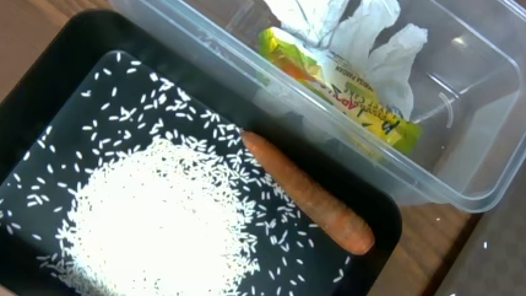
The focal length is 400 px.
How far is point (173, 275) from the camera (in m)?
0.295
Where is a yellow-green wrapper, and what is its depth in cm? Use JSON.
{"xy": [315, 68], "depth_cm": 27.0}
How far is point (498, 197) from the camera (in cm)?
23.3
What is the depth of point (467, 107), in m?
0.335
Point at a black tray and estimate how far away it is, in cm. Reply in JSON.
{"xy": [97, 33], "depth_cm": 28.6}
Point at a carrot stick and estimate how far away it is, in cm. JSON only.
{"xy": [331, 215], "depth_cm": 29.2}
